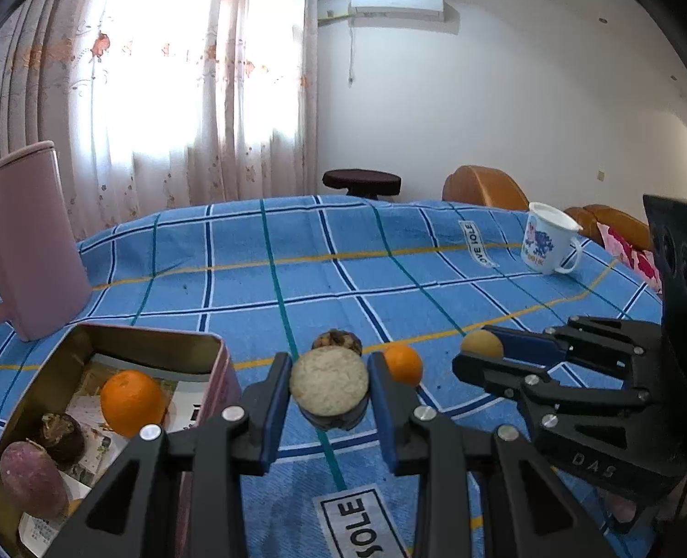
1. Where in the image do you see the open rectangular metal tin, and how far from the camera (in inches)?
108,339, 6.3 inches
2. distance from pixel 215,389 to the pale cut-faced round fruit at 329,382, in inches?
My estimate is 2.8 inches.
